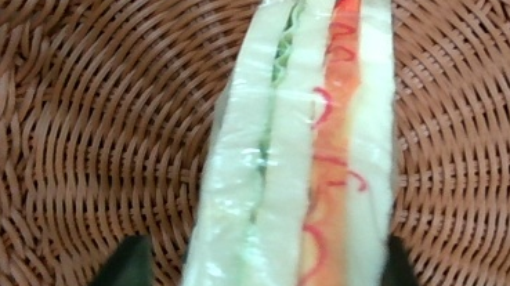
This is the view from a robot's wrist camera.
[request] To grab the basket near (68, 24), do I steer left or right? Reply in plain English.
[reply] Horizontally, the basket near (68, 24) is offset from the gripper to the left.
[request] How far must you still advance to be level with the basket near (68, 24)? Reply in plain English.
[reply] The axial distance from the jaws to the basket near (68, 24) is 6.8 cm.
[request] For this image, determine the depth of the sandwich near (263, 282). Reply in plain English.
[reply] Relative to the camera, the sandwich near (263, 282) sits at a depth of 12.2 cm.
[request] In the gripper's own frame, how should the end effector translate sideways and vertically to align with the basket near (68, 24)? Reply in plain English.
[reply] The in-plane displacement from the gripper axis to the basket near (68, 24) amounts to 8.5 cm to the left and 6.7 cm up.
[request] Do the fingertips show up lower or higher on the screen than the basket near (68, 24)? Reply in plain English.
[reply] The fingertips are lower in the 2D image.
